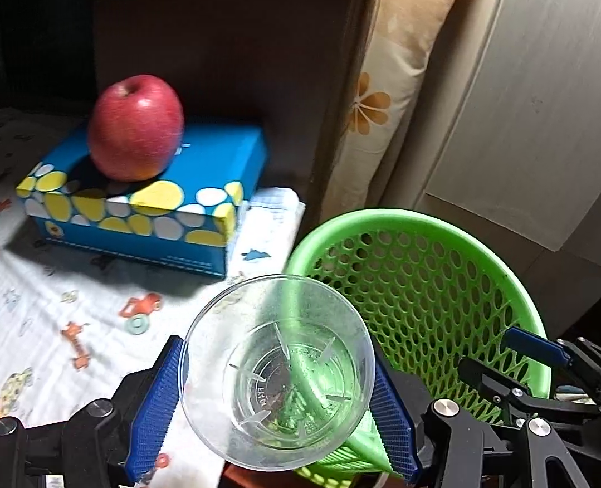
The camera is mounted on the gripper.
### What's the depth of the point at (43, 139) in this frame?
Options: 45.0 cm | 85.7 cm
45.0 cm

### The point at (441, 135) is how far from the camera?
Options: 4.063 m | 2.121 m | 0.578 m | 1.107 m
0.578 m

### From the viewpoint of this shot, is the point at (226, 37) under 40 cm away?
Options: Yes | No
Yes

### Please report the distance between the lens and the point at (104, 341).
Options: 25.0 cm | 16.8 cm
25.0 cm

